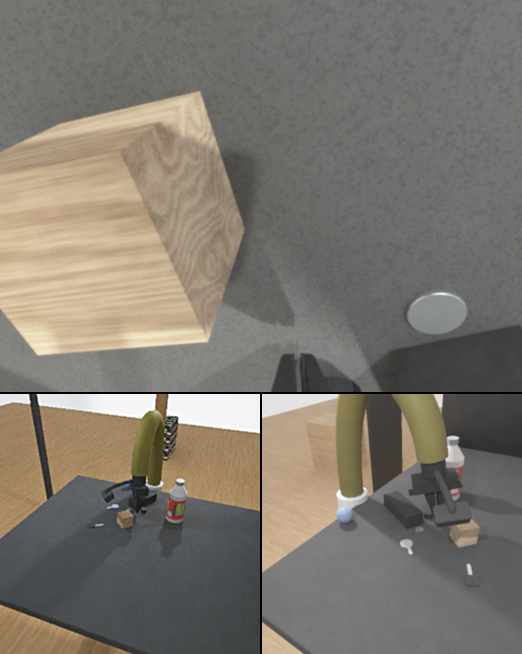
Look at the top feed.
From the block at column 110, row 230, how far is the coin at column 436, row 312? Roughly is fine. Use a full sentence.
The distance separating the block at column 110, row 230 and the coin at column 436, row 312 is roughly 110 millimeters.
From this vantage point, how far off is the block at column 110, row 230? Roughly is fine. Use a full sentence.
The block at column 110, row 230 has a depth from the camera of 68 millimeters.
Camera-to-coin at column 436, row 312 range? Roughly is fine. Use a full sentence.
In camera coordinates, the coin at column 436, row 312 has a depth of 122 millimeters.
How far is point column 510, row 325 from where the picture was taken? Roughly is fine. Use a full sentence.
Point column 510, row 325 appears at a camera distance of 123 millimeters.
Compared with point column 175, row 63, is point column 262, row 390 farther from the camera? True or false?
true
depth from camera for point column 397, row 145
Roughly is fine. Use a full sentence.
From the lens, point column 397, row 145 is about 99 millimeters away.
Estimate depth: point column 286, row 187. Roughly is fine. Use a full sentence.
Point column 286, row 187 lies at roughly 110 millimeters from the camera.
How far off is point column 288, row 133 from whoever took this picture? Roughly is fine. Use a full sentence.
Seen from the camera, point column 288, row 133 lies at a depth of 102 millimeters.
